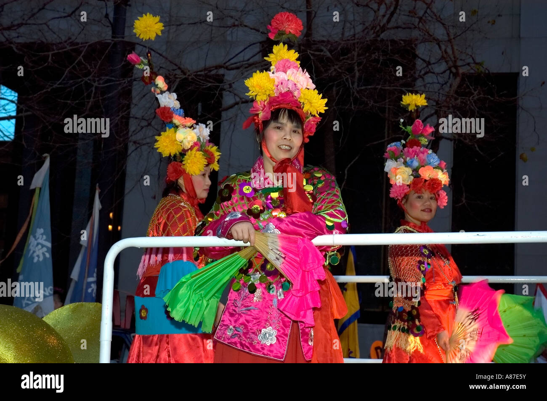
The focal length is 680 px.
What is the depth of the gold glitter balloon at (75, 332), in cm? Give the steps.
Edges: (75, 302), (75, 362)
Real size: about 31.0 cm
Apparent size = 362 - 302 = 60 px
Distance = focal length * real size / apparent size = 680 * 31.0 / 60 = 351.3 cm
